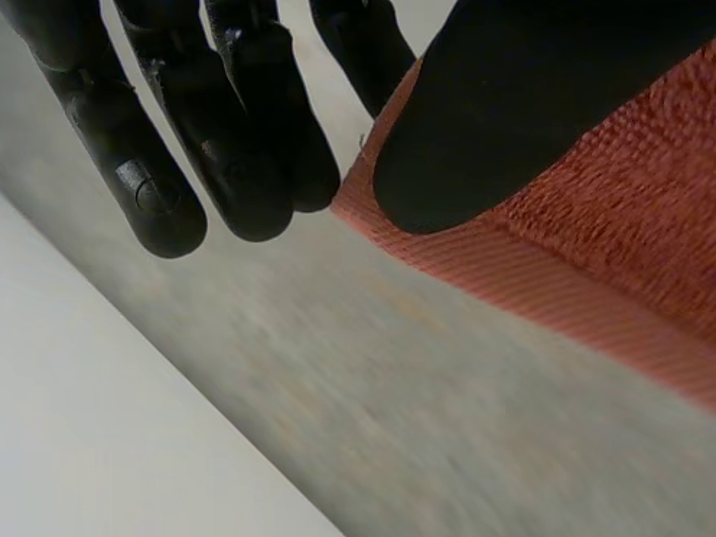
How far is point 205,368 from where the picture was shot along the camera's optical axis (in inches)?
25.99

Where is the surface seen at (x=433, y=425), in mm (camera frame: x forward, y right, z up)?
(552, 71, -149)

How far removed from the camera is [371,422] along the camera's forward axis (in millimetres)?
575

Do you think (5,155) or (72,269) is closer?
(72,269)

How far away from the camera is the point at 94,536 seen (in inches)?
15.90

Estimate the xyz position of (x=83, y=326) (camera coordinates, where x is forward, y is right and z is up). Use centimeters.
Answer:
(64.9, -32.4, -6.9)

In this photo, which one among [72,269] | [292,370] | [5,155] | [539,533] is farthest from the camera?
[5,155]

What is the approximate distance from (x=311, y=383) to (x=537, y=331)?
0.775ft

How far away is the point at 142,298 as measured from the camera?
71.5 cm

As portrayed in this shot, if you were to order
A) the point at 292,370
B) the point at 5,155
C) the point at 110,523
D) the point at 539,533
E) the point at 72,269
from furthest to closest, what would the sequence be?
the point at 5,155, the point at 72,269, the point at 292,370, the point at 539,533, the point at 110,523

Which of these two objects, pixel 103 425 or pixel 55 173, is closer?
pixel 103 425

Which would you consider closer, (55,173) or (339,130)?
(339,130)

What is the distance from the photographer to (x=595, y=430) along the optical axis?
50.0 cm

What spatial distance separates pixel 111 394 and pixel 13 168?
0.514 metres

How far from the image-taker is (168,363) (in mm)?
674

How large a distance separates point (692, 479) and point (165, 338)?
0.554m

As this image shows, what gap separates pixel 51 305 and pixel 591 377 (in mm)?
588

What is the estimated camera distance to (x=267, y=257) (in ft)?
2.148

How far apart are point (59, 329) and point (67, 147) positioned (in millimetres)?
343

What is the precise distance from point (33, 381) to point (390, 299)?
1.160 feet

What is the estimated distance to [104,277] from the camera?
2.449 feet

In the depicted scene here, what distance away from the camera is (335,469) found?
58.0cm

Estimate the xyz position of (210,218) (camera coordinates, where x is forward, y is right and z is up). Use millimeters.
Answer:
(695, -185, 62)
